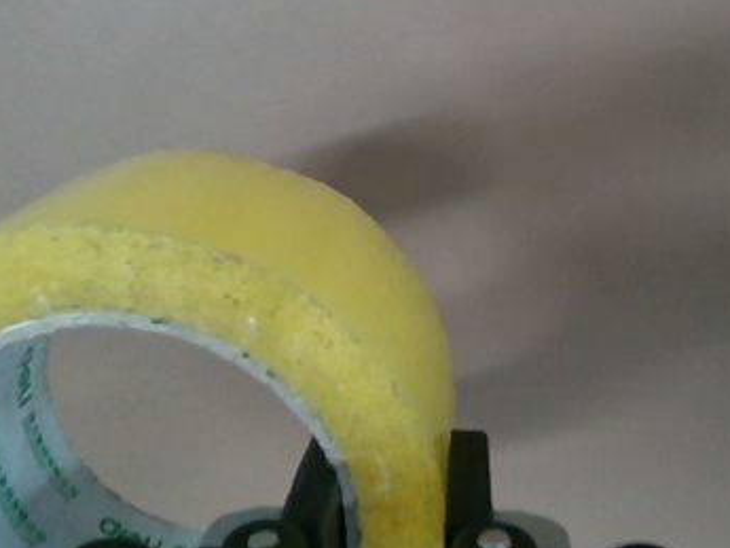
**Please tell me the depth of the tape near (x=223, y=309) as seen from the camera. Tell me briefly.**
Looks like 5.1 inches.

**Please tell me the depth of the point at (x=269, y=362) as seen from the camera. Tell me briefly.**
Looks like 5.3 inches.

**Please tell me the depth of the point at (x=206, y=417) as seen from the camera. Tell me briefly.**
Looks like 12.5 inches.

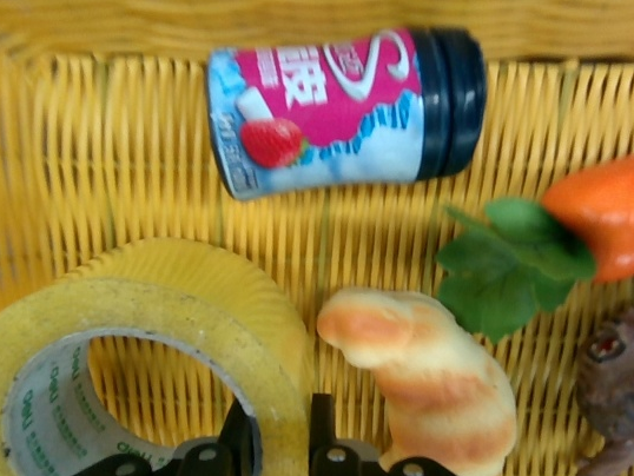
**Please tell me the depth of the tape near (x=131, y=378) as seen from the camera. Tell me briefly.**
Looks like 8.0 inches.

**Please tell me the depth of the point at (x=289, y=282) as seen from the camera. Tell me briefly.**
Looks like 7.6 inches.

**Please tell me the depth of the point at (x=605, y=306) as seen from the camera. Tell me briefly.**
Looks like 7.4 inches.

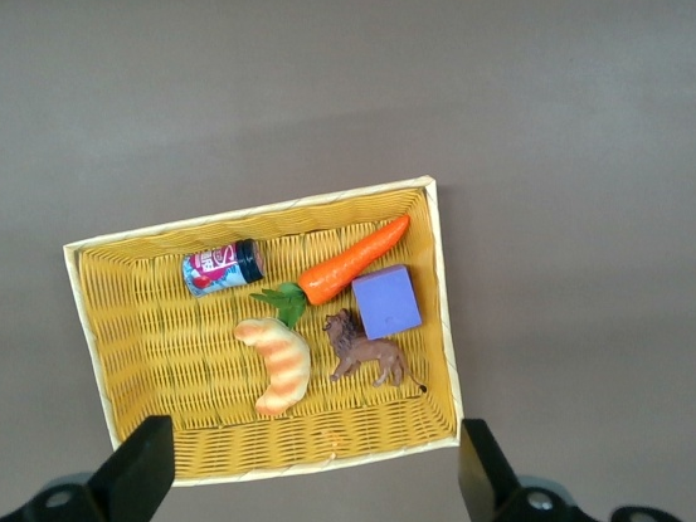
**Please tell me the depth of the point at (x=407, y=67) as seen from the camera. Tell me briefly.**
Looks like 20.9 inches.

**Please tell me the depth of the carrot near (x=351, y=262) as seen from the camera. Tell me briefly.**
Looks like 20.8 inches.

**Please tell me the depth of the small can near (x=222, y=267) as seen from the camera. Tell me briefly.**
Looks like 20.4 inches.

